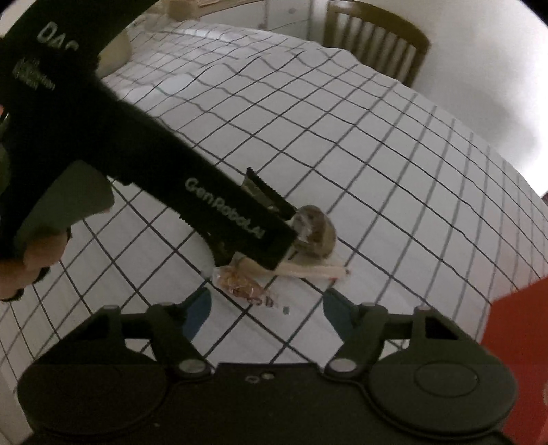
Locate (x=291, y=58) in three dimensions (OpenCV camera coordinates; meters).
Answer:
(0.035, -0.273, 0.330)

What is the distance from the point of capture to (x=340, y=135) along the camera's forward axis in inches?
10.24

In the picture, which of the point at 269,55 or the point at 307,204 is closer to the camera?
the point at 307,204

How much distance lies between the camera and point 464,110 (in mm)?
677

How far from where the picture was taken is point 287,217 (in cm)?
19.4

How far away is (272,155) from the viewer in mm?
243

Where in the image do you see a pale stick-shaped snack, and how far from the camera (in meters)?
(308, 270), 0.184 meters

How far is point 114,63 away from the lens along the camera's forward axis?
33.7cm

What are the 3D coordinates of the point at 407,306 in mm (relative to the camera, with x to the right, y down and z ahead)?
(113, 59, 180)

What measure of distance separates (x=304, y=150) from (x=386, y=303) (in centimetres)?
16.4

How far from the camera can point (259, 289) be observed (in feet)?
0.56

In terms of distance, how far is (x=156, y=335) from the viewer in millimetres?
69

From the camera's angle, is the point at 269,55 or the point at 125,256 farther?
the point at 269,55

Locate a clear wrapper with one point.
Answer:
(239,284)

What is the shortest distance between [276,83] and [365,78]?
0.15m

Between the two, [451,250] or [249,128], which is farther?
[249,128]

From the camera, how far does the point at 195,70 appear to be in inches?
12.62

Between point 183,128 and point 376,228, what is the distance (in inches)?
8.97

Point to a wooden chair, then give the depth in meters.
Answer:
(376, 37), 0.677 meters

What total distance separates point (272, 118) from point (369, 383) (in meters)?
0.28
